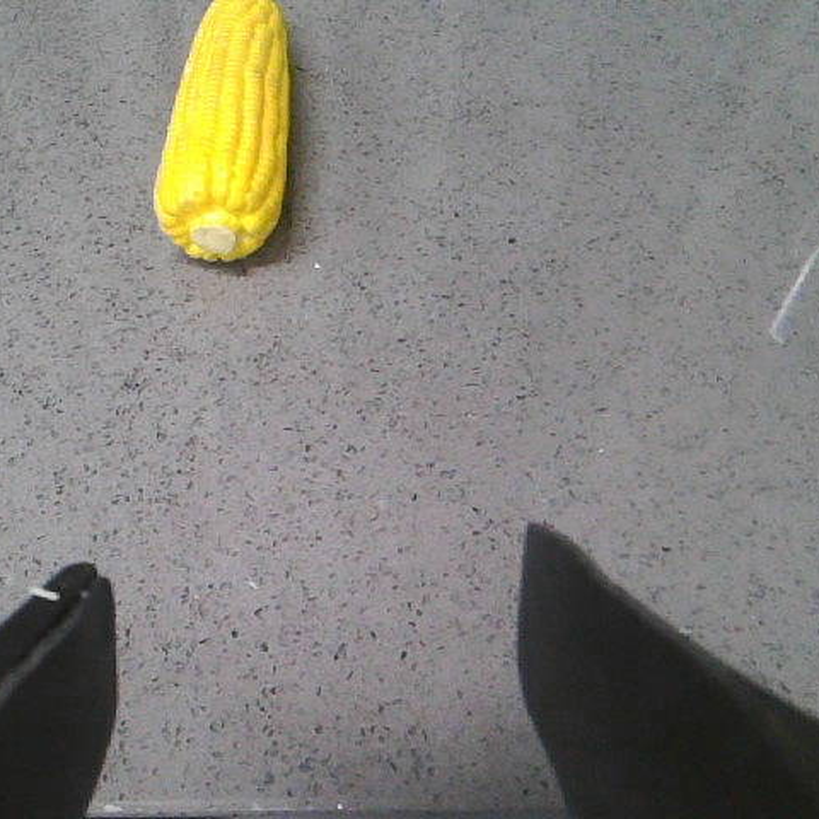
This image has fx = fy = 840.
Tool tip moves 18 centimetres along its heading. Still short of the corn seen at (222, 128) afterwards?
yes
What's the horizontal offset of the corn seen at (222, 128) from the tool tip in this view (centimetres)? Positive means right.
-3.8
